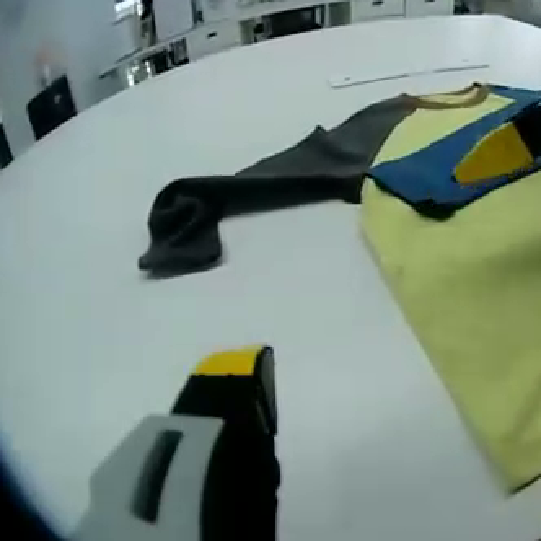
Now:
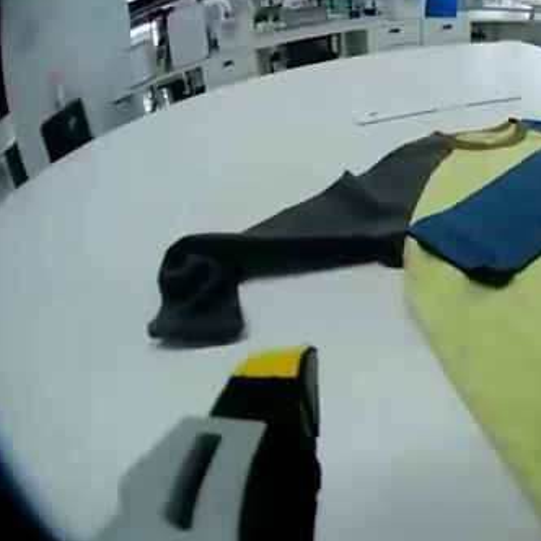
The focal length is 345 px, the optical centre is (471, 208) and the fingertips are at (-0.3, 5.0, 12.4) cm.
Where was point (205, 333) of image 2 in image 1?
[189, 261]
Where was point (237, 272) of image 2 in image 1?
[218, 211]
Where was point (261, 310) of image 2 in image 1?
[237, 241]
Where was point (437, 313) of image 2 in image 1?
[386, 240]
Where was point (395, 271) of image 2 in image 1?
[353, 206]
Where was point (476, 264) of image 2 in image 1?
[423, 199]
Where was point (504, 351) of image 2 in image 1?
[442, 272]
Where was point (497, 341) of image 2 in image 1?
[437, 263]
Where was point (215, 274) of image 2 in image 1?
[199, 212]
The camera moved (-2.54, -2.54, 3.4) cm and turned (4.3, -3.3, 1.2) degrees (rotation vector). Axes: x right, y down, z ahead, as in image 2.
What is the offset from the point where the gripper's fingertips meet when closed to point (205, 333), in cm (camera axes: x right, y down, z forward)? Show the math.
Match in image 1: (189, 261)
Lens distortion: too large to triangulate
Estimated depth ≈ 18.2 cm
Right of the camera ≈ -19.3 cm
Down from the camera ≈ 9.0 cm
From the fingertips = (right, down, depth) - fingertips = (-19.3, 9.0, 18.2) - (-0.3, 5.0, 12.4) = (-19.0, 4.0, 5.8) cm
Would closing now pinch that exact spot? no
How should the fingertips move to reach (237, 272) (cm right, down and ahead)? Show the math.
Match in image 1: (218, 211)
Lens distortion: too large to triangulate
Estimated depth ≈ 22.8 cm
Right of the camera ≈ -18.9 cm
Down from the camera ≈ 5.2 cm
From the fingertips = (right, down, depth) - fingertips = (-18.9, 5.2, 22.8) - (-0.3, 5.0, 12.4) = (-18.6, 0.2, 10.4) cm
Would closing now pinch that exact spot? no
